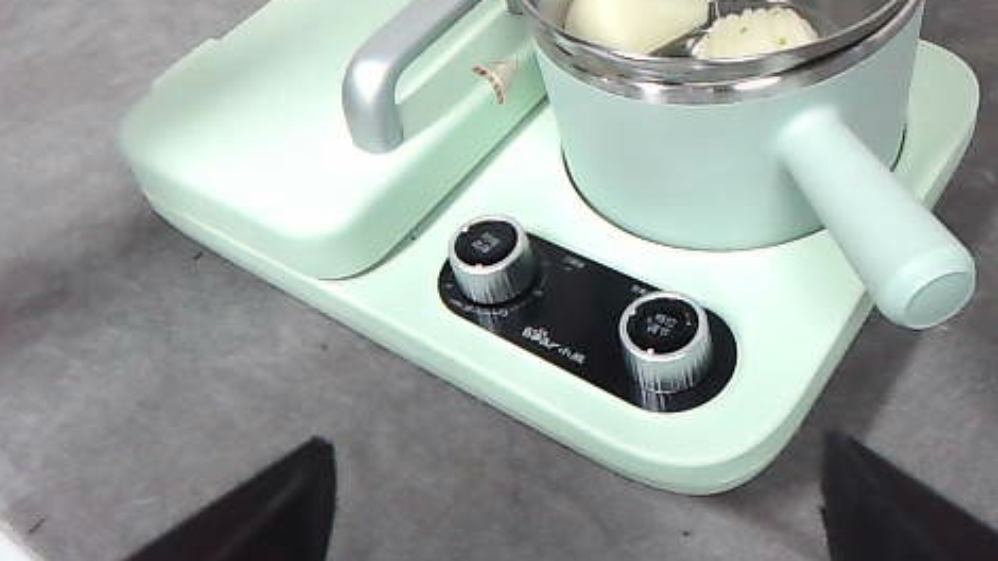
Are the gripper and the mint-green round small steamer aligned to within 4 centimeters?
no
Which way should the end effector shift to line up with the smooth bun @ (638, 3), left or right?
right
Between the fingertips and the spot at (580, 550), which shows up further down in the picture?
the spot at (580, 550)
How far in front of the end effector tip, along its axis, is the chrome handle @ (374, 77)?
29.6 centimeters
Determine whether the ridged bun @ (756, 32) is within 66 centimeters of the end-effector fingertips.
yes
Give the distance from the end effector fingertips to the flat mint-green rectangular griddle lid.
35.2 centimeters
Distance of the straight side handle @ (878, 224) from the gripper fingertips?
20.9 centimeters
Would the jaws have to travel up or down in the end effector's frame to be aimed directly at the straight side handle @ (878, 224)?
down
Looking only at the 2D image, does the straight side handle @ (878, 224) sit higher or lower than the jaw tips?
higher
